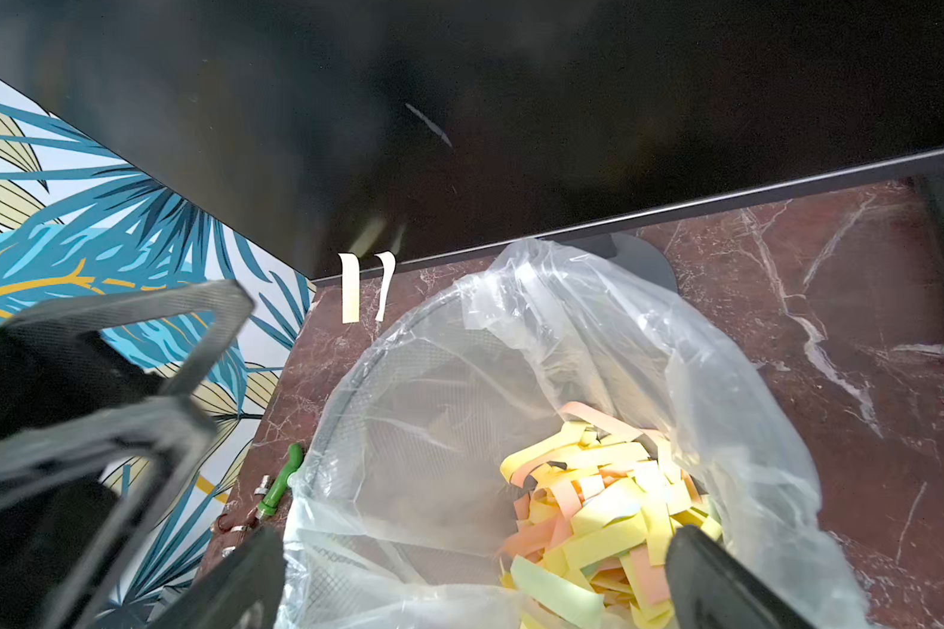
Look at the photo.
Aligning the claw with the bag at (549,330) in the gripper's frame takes 4 centimeters right and 2 centimeters down.
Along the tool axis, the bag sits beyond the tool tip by 14 centimeters.
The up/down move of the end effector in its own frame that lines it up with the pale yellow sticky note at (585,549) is 22 centimeters down.
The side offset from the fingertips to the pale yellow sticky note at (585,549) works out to 9 centimeters right.
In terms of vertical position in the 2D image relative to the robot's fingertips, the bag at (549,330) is further up.
